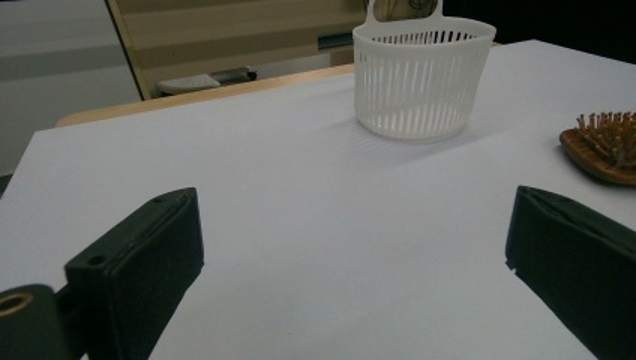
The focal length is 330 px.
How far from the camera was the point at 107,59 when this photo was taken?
118.7cm

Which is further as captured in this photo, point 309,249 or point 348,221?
point 348,221

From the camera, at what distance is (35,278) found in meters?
0.20

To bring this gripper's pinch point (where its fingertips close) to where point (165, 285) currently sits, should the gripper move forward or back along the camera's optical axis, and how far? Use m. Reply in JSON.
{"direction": "back", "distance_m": 0.040}

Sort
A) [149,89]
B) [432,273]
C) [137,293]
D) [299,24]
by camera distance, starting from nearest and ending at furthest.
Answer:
[137,293] → [432,273] → [149,89] → [299,24]

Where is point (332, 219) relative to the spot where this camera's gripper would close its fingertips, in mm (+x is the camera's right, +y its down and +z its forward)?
(0, 21, 126)

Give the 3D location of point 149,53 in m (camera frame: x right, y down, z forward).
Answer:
(-0.662, -0.497, 1.263)

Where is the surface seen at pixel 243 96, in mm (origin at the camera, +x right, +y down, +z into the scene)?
(-100, -111, 432)

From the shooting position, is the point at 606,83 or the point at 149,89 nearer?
the point at 606,83

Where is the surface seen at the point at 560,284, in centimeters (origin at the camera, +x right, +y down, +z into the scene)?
(5.7, 2.4, 7.6)

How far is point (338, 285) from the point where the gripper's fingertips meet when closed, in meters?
0.10

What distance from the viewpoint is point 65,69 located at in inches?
45.19

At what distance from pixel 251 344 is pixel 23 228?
204 millimetres

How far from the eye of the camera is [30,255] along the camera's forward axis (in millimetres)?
218

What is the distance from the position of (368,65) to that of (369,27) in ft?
0.17

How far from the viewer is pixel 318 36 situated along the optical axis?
152.1cm

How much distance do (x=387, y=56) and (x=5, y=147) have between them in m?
1.51

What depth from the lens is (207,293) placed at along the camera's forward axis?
191 mm

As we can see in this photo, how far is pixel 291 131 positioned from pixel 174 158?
0.393ft

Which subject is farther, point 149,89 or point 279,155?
point 149,89

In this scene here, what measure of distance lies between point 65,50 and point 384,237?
1.38m

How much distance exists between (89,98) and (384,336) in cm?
145.0

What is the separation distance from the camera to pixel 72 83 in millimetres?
1179

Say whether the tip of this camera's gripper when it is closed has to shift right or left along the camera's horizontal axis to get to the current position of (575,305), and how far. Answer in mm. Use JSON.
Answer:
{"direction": "right", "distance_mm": 48}

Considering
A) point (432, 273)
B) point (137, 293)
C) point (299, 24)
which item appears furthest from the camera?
point (299, 24)

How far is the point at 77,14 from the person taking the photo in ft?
3.56

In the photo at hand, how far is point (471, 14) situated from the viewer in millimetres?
1338
